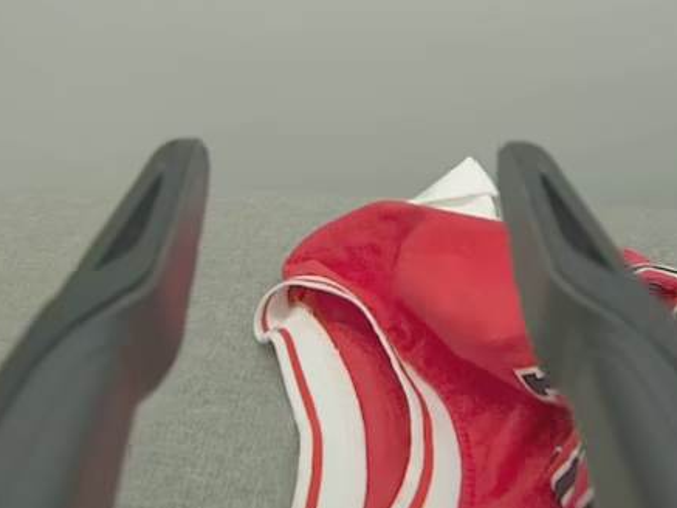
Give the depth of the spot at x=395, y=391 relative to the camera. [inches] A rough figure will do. 11 inches.
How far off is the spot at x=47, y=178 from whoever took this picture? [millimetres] It's roughly 805 millimetres from the lens.
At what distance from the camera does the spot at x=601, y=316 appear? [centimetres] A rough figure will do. The spot at x=601, y=316 sits about 8 centimetres away.
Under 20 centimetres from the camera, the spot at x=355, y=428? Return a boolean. False
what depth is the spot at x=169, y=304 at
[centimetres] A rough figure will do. It's roughly 9 centimetres from the lens.
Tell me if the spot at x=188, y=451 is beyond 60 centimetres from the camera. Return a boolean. False
